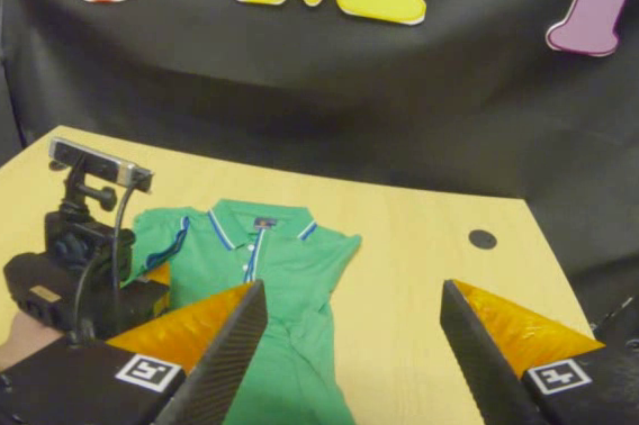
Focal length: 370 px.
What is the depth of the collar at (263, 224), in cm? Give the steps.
True size ≈ 16.1 cm
Endpoints: (213, 224), (315, 224)
Size in pixels = 315 − 213 = 102 px
Distance from the camera = focal length × true size ÷ size in pixels = 370 × 16.1 ÷ 102 = 58.4 cm
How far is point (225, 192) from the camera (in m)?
0.63
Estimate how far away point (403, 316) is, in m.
0.42
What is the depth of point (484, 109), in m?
0.60
